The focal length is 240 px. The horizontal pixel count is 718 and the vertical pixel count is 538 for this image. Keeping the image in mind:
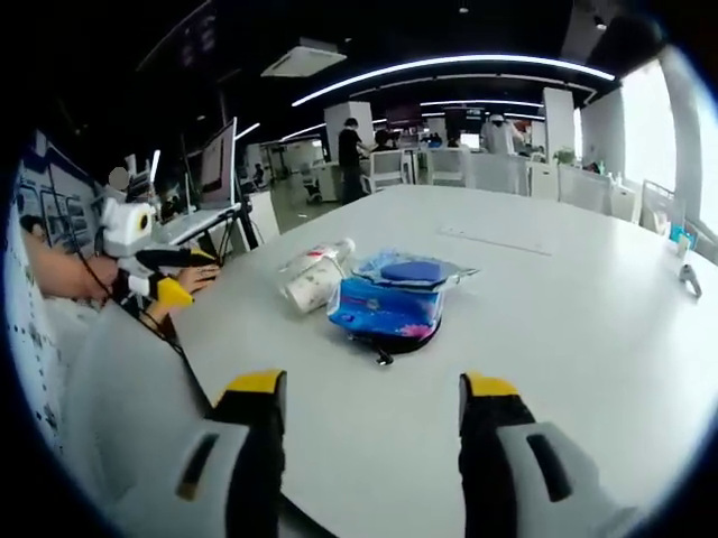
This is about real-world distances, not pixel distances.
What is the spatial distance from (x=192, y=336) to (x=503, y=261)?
606mm

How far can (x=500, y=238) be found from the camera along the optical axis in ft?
1.651

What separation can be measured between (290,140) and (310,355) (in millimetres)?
6431

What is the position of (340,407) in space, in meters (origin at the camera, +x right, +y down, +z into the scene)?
(-0.029, 0.139, 0.213)

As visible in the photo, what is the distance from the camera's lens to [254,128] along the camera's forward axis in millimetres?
4670

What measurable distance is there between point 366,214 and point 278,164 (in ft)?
18.865

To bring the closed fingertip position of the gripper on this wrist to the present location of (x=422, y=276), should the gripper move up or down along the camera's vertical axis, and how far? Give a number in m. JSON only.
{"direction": "up", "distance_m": 0.050}

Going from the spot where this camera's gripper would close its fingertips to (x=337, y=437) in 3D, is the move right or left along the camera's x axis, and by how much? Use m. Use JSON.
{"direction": "left", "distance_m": 0.041}

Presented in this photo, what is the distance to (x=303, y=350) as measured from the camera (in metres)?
0.289

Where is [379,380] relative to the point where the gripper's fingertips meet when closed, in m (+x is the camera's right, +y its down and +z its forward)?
(0.001, 0.063, 0.111)

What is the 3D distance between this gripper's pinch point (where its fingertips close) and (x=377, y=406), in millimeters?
115

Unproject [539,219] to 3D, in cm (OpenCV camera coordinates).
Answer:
(54.5, -17.1, 59.7)

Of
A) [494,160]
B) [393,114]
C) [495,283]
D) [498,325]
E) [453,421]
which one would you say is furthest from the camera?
[393,114]

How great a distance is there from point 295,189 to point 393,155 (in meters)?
3.218

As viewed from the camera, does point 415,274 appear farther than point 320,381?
Yes

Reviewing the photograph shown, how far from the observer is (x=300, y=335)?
316 mm

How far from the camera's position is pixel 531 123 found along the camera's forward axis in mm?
3737

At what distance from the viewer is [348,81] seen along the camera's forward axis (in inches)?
137.46

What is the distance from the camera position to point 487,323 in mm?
286

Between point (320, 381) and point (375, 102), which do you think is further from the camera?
point (375, 102)

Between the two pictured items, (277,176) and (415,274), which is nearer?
(415,274)

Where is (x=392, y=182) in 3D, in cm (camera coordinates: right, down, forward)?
(29.5, -114.5, 282.1)

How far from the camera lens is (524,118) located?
12.373 feet

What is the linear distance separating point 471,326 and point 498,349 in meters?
0.051

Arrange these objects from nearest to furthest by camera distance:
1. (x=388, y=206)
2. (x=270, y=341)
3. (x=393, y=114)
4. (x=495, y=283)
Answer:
(x=270, y=341) < (x=495, y=283) < (x=388, y=206) < (x=393, y=114)

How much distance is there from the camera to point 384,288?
30.8 centimetres

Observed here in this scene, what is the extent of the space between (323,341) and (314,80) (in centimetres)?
518.8
